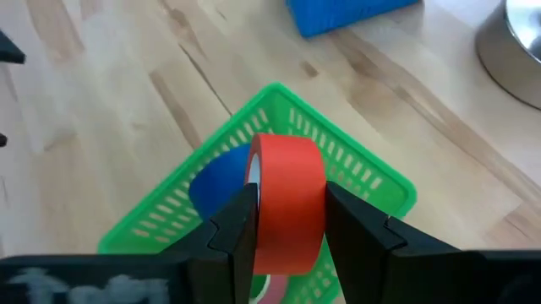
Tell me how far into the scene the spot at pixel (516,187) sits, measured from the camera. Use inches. 7.5 inches
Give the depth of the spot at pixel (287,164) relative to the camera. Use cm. 10.4 centimetres
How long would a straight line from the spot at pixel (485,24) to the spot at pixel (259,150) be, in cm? 24.6 centimetres
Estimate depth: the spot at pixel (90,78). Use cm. 28.7 centimetres
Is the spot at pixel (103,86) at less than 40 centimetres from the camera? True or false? true
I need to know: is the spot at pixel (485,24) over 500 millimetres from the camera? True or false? false
